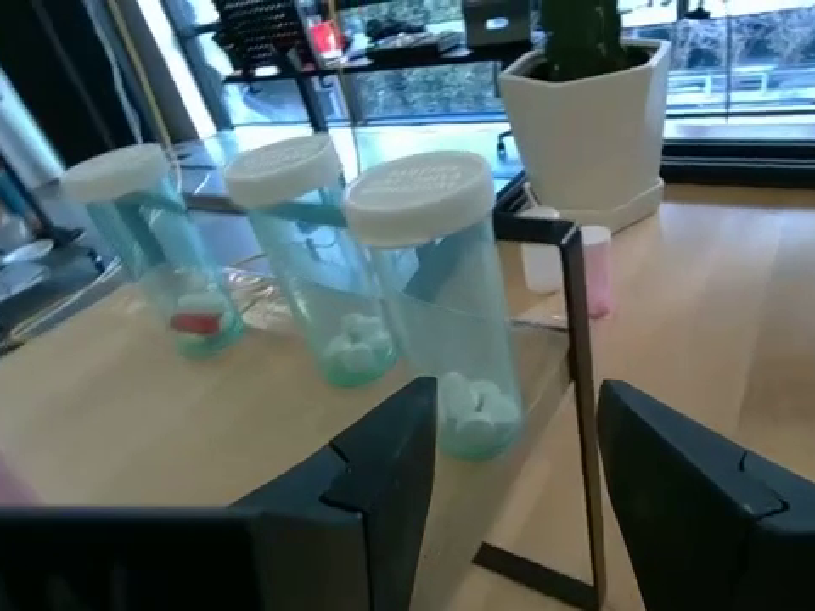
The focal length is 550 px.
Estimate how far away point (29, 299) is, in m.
2.559
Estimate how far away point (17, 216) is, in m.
2.808
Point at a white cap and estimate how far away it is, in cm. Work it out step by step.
Pixel: (291, 167)
Edge pixels: (228, 189), (335, 153)
Size in the image = √((335 − 228)² + (189 − 153)²) = 113 px
Real size ≈ 2.5 cm
Distance from the camera = focal length × real size / size in the image = 550 × 2.5 / 113 = 12.2 cm
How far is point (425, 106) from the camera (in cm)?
347.8
